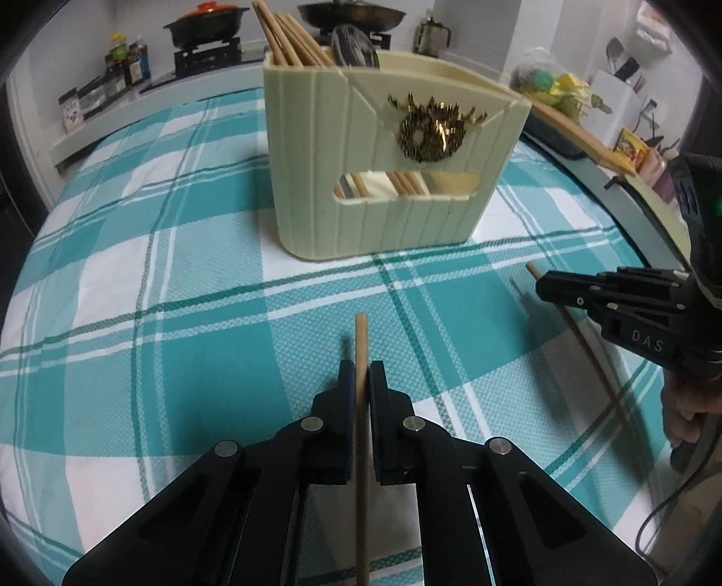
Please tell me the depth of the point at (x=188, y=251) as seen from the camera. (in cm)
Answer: Depth: 17.9 centimetres.
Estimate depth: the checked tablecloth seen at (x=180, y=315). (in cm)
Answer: Estimated at 15.1 centimetres.
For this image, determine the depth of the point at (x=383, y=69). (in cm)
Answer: 17.3 centimetres, roughly.
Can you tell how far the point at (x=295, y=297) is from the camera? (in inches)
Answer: The camera is 6.6 inches from the point at (x=295, y=297).
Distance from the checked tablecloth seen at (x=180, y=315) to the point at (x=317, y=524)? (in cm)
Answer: Roughly 14.4 centimetres in a straight line.
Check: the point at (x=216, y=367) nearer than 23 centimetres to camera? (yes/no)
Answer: Yes
